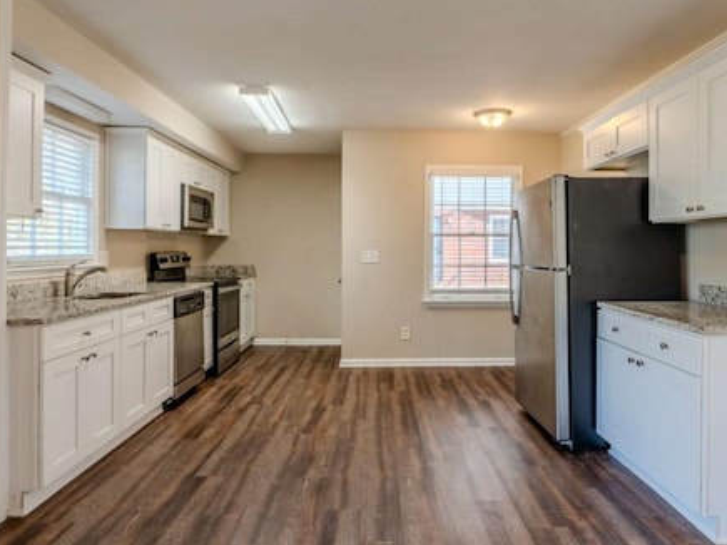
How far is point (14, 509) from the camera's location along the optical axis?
7.99 feet

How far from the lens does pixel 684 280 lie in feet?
9.72

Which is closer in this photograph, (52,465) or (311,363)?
(52,465)

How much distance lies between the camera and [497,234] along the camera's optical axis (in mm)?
5109

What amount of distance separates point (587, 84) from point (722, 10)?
3.73 ft

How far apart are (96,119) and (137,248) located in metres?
1.31

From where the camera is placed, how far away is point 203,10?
2531 mm

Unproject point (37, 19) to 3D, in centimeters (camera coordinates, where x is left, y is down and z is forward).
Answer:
(165, -129, 251)

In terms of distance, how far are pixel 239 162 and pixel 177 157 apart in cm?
152

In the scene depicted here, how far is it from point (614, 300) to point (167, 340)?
3215 millimetres

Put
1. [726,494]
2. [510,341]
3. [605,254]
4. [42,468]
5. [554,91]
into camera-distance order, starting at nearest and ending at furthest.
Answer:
[726,494] < [42,468] < [605,254] < [554,91] < [510,341]

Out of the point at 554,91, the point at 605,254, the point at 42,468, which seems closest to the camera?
the point at 42,468

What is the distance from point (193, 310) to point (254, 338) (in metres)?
2.21

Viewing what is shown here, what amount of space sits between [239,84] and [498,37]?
6.39 ft

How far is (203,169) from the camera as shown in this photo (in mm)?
5368

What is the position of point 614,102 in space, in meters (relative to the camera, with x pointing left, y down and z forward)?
(-2.12, -1.43, 3.89)

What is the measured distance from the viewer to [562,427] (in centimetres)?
304

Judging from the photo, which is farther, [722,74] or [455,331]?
[455,331]

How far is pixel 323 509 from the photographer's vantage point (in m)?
2.43

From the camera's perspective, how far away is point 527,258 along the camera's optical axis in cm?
347

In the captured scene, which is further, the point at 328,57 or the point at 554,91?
the point at 554,91

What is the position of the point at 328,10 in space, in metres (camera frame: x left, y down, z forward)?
(0.18, -1.37, 2.48)

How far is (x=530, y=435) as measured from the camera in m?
3.27
